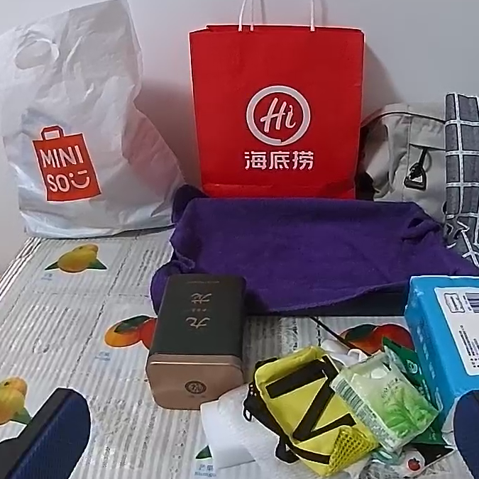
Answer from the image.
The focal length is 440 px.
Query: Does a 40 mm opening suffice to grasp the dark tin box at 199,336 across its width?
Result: No
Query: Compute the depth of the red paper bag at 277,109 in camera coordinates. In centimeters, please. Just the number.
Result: 55.4
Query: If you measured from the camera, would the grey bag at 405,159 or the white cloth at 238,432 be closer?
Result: white cloth
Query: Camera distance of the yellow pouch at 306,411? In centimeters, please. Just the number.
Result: 32.9
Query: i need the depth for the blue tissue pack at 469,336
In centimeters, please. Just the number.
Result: 36.5
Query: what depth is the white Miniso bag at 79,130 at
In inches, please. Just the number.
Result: 18.5
